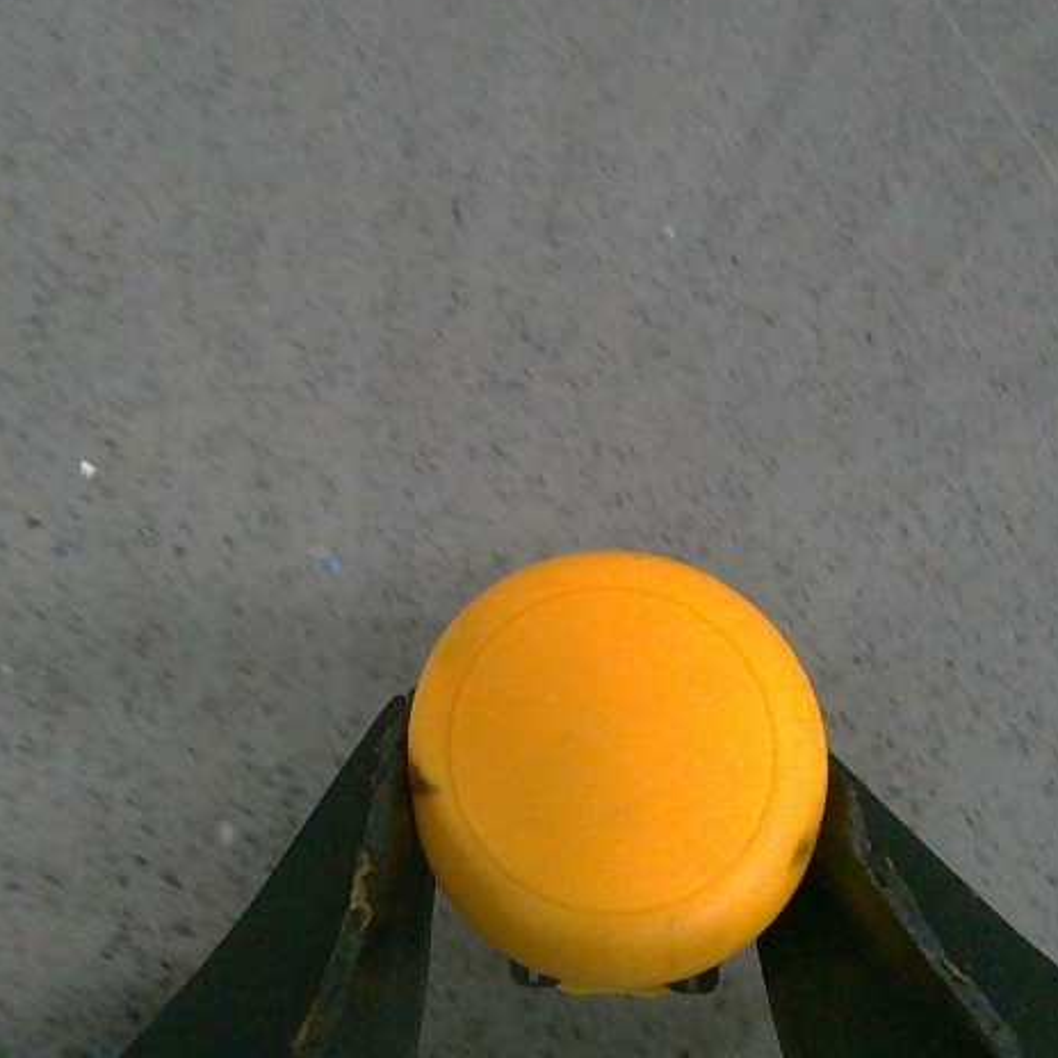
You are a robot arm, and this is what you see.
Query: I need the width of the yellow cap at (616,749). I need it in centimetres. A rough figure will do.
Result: 4 cm
